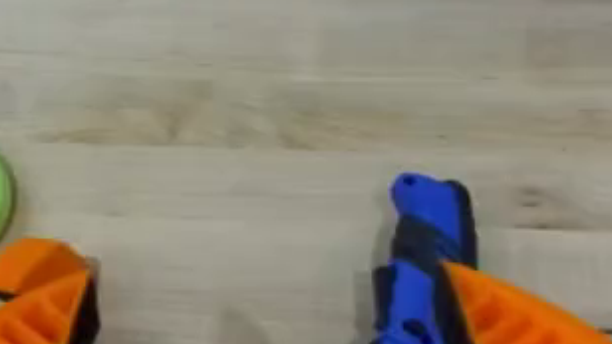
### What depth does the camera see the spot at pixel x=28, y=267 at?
33.6 cm

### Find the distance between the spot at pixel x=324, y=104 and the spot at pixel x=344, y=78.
2.2 cm

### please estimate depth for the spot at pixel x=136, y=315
40.6 cm

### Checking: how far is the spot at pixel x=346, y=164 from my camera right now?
44.2 cm

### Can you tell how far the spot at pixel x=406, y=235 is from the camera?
39.3 cm

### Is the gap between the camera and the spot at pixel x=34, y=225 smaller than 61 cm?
yes

